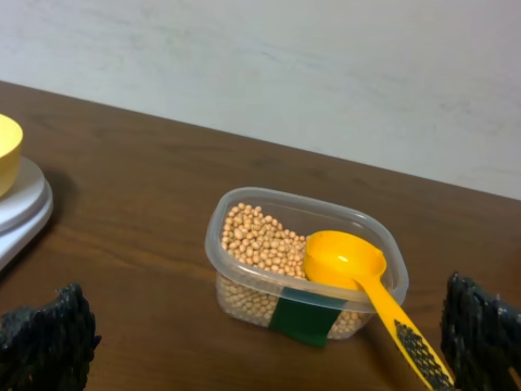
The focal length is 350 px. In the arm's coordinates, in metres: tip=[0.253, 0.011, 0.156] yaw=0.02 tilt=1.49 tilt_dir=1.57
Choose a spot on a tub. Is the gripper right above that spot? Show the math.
Tub: pixel (303, 261)
Going straight down, the gripper lands: below the picture
Error right in the picture ≈ 0.060 m
Error up in the picture ≈ 0.168 m
Picture right, in the arm's axes = (cos(yaw), sin(yaw)) = (cos(0.02), sin(0.02)) = (1.000, 0.020)
Picture up, in the arm's axes = (-sin(yaw), cos(yaw)) = (-0.020, 1.000)
Move = error right × picture right + error up × picture up = 0.060 × (1.000, 0.020) + 0.168 × (-0.020, 1.000) = (0.057, 0.169) m
Target = tip + move = (0.253, 0.011) + (0.057, 0.169) = (0.310, 0.180) m
Length of the move = √(0.057² + 0.169²) = 0.178 m
Lined up (within 0.02 m)? 0.178 ≥ 0.02, so no
